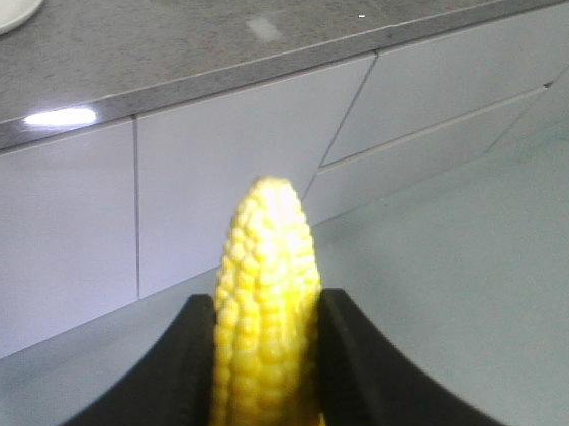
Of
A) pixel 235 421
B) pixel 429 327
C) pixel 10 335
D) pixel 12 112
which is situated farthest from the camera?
pixel 429 327

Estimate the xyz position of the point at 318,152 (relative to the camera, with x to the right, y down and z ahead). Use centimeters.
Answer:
(6.9, -11.9, 98.6)

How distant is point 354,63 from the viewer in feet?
2.493

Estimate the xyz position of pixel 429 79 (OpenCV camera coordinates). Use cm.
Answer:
(27.4, -25.5, 95.4)

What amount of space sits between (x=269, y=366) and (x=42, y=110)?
49.9 cm

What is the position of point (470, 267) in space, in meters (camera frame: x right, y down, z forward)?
(0.583, 0.169, 1.601)

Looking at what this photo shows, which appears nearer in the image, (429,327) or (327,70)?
(327,70)

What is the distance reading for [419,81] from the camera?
944 millimetres

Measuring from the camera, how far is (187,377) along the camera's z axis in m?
0.082

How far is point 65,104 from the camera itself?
0.524 metres

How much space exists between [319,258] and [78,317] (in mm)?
665

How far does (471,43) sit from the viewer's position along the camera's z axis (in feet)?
3.009

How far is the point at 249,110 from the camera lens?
719 millimetres

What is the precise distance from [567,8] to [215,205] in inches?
31.64

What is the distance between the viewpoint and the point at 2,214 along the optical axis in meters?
0.638

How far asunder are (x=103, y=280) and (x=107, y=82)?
0.554 m

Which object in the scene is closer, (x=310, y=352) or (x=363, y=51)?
(x=310, y=352)

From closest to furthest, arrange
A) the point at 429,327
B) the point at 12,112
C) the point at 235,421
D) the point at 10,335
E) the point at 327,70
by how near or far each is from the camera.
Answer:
the point at 235,421, the point at 12,112, the point at 327,70, the point at 10,335, the point at 429,327

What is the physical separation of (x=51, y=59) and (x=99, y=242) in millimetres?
381

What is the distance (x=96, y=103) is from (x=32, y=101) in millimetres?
63

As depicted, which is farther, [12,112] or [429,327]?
[429,327]

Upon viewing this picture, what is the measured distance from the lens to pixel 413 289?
151.4 centimetres

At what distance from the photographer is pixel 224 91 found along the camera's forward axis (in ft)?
2.155
